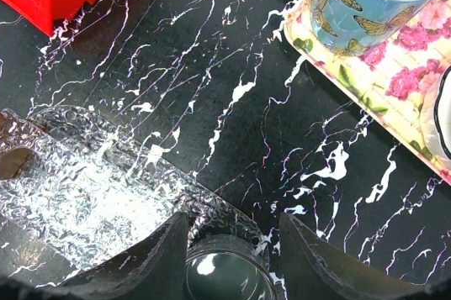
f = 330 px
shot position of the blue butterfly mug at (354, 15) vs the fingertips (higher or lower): higher
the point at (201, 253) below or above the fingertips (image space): below
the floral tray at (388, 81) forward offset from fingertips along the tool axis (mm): 217
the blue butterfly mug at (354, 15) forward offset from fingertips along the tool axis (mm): 187
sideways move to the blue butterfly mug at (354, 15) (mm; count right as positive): +95
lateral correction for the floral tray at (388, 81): right
